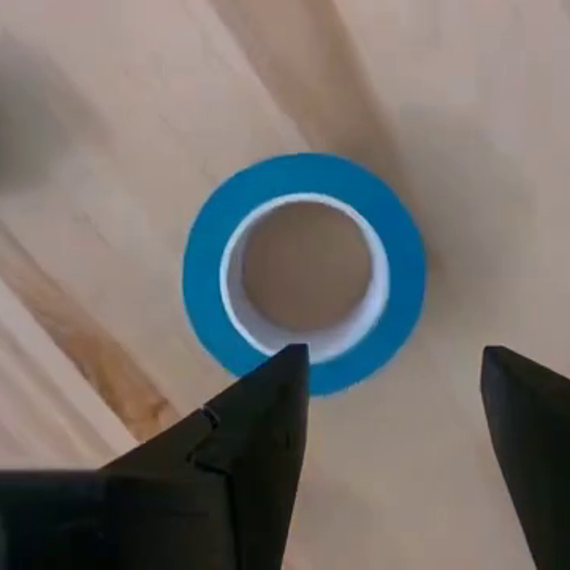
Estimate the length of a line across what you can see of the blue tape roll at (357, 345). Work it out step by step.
True size ≈ 6.1 cm
Opposite edges: (189, 242), (421, 298)
Size in pixels = √((421 - 189)² + (298 - 242)²) = 239 px
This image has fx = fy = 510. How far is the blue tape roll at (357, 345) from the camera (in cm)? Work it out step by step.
Distance from the camera = focal length × true size / size in pixels = 510 × 6.1 / 239 = 13.0 cm
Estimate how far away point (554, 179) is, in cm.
15.8
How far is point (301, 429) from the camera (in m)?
0.09
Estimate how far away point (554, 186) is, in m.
0.16
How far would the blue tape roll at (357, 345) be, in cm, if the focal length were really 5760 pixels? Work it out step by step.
Distance from the camera = focal length × true size / size in pixels = 5760 × 6.1 / 239 = 147.0 cm
